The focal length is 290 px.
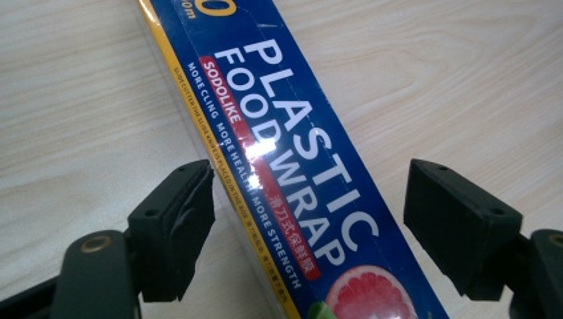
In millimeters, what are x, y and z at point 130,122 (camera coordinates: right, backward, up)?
(-78, -149, 19)

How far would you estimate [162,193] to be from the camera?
74mm

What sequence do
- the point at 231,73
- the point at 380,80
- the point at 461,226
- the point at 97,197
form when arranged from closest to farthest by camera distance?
the point at 461,226, the point at 231,73, the point at 97,197, the point at 380,80

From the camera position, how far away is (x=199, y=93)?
0.291 ft

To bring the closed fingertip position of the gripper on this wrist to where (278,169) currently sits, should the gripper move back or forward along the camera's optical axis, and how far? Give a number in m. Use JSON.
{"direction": "back", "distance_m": 0.028}

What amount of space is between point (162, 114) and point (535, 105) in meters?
0.244

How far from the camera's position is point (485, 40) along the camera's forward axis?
0.206 meters

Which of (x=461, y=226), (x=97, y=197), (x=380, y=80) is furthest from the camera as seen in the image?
(x=380, y=80)

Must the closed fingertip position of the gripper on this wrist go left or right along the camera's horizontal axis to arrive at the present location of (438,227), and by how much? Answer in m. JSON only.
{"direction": "right", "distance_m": 0.035}

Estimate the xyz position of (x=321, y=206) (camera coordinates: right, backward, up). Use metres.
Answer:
(0.012, -0.084, -0.014)

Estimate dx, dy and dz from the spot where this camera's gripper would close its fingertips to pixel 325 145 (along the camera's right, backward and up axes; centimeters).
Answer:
(0.4, 2.3, 1.2)

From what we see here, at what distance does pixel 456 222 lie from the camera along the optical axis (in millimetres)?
74

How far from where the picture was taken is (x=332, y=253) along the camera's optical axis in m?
0.081

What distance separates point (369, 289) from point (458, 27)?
207 mm

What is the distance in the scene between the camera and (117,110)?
14.9cm

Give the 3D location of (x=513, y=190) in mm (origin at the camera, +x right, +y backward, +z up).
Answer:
(145, -179, -19)

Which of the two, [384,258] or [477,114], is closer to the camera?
[384,258]

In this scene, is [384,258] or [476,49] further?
[476,49]

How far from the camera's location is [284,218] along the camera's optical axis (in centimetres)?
8.1

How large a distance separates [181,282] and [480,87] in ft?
0.711

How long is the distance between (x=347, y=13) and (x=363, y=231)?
6.27 inches

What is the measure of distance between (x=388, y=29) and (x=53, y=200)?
8.51 inches

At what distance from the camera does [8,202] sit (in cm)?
13.1

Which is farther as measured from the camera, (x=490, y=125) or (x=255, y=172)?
(x=490, y=125)

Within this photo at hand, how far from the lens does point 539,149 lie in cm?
19.0

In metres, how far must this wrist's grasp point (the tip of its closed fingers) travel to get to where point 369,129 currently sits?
0.077

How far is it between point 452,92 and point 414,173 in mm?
129
